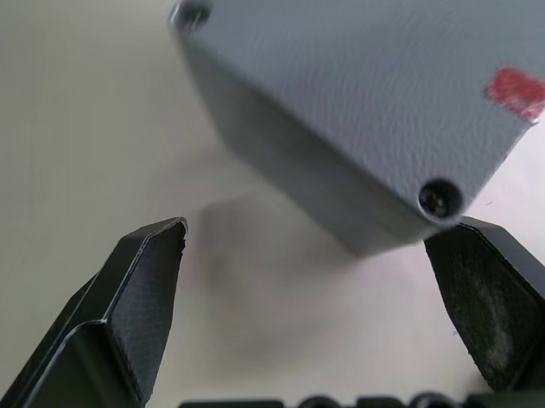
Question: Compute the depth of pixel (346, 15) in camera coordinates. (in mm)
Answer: 71 mm

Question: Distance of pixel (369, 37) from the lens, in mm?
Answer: 68 mm

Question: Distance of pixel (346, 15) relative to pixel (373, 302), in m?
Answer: 0.082 m

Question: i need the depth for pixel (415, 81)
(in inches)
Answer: 2.6 in

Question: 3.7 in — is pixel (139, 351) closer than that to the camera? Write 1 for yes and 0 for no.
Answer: 1

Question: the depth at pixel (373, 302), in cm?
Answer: 10.7 cm

